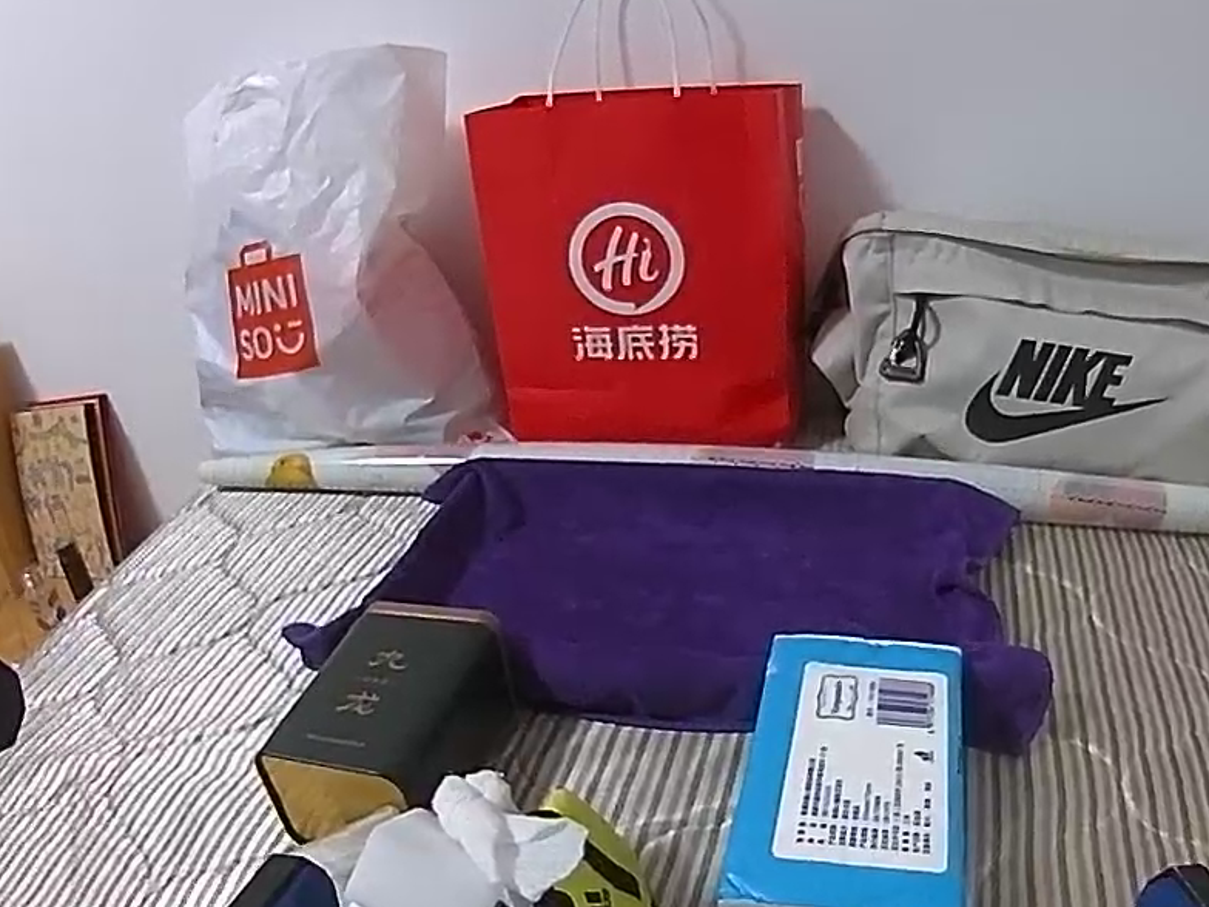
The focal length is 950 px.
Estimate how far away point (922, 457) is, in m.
0.664
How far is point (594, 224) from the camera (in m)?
0.638
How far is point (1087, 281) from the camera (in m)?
0.611
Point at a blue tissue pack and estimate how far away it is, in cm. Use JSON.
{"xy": [839, 886], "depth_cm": 32.4}
